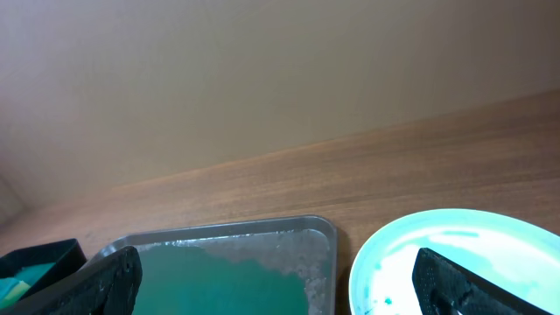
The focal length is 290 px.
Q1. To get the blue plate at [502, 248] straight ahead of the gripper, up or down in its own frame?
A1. Down

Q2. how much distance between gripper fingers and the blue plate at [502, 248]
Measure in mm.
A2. Approximately 272 millimetres

